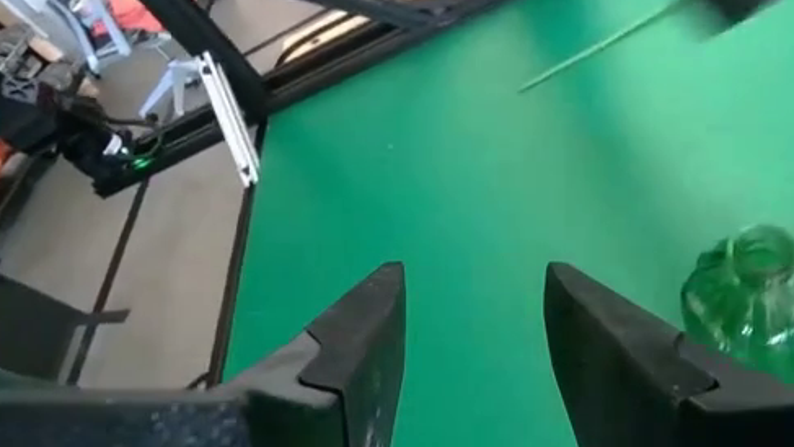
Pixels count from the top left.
[request] Which direction, left or right, aligns the end effector with the green vase at <760, 300>?
[reply] Right.
[request] What's the forward offset of the loose stem at <599, 48> from the fingertips along the tool axis?
[reply] 37.7 cm.
[request] In the end effector frame, what up/down move lines me up with the loose stem at <599, 48>?
[reply] 1.7 cm up.
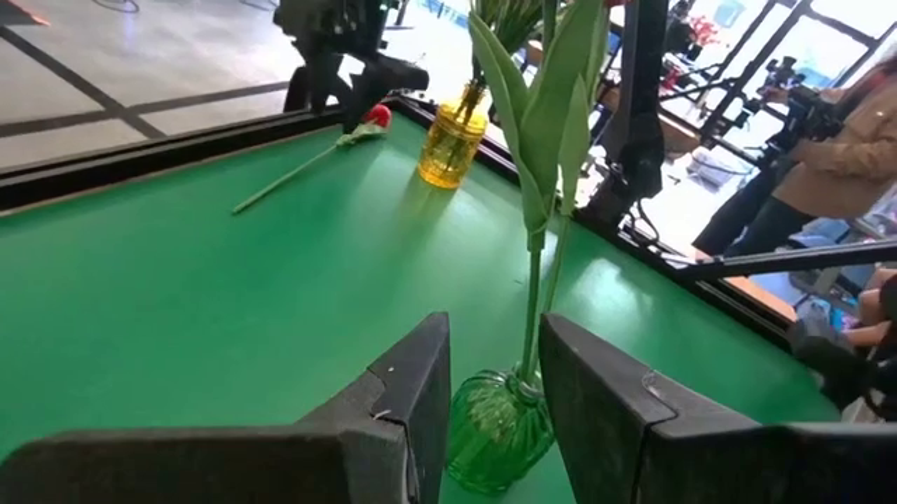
[request] What's the forward offset of the green vase at <492, 427> from the fingertips along the tool axis?
[reply] 12.0 cm.
[request] In the end effector frame, what up/down move lines me up with the green vase at <492, 427>?
[reply] 13.1 cm down.
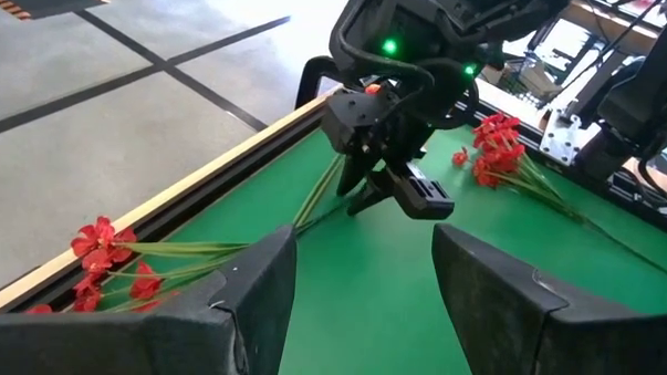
[request] What's the forward offset of the blossoms at <106, 252> from the fingertips along the tool axis?
[reply] 15.6 cm.
[request] In the end effector frame, what up/down move lines me up with the blossoms at <106, 252>?
[reply] 10.0 cm down.
